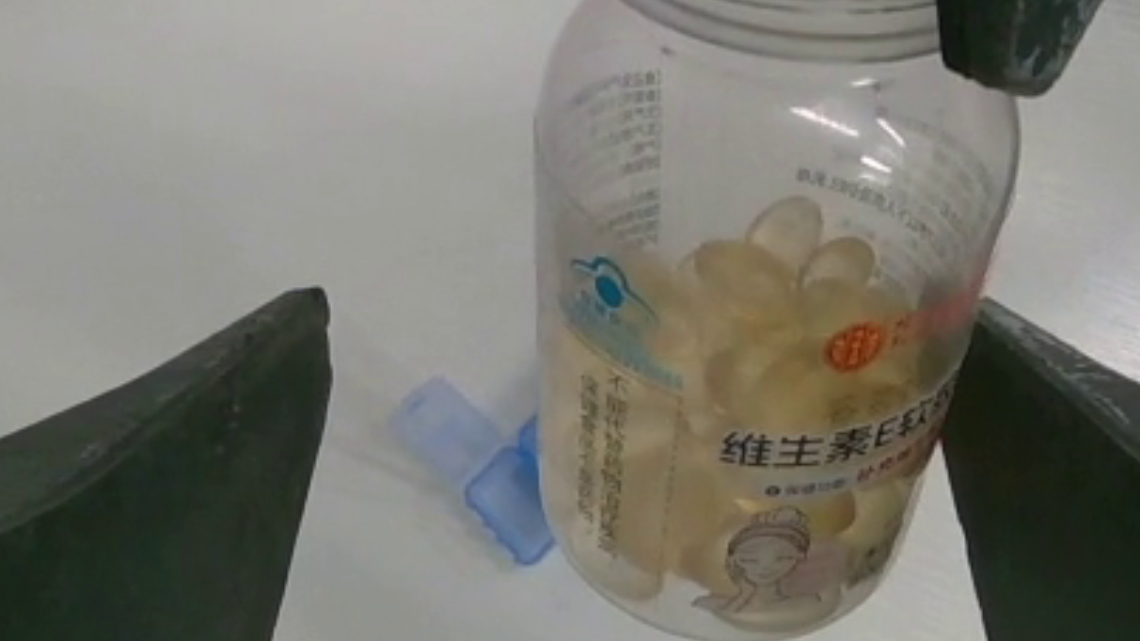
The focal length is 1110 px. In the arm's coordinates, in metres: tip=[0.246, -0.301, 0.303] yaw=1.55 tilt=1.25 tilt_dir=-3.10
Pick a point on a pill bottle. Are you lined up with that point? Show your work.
Pill bottle: at (774, 182)
Spot straight below the gripper: (628, 314)
Error right in the image ≈ 0.022 m
Error up in the image ≈ -0.002 m
Image right, in the arm's axes = (cos(yaw), sin(yaw)) = (cos(1.55), sin(1.55)) = (0.021, 1.000)
Image up, in the arm's axes = (-sin(yaw), cos(yaw)) = (-1.000, 0.021)
Move = error right × image right + error up × image up = 0.022 × (0.021, 1.000) + (-0.002) × (-1.000, 0.021) = (0.002, 0.022) m
Target = tip + move = (0.246, -0.301) + (0.002, 0.022) = (0.248, -0.279) m
Length of the move = √(0.002² + 0.022²) = 0.022 m
Lined up (within 0.02 m)? 0.022 ≥ 0.02, so no
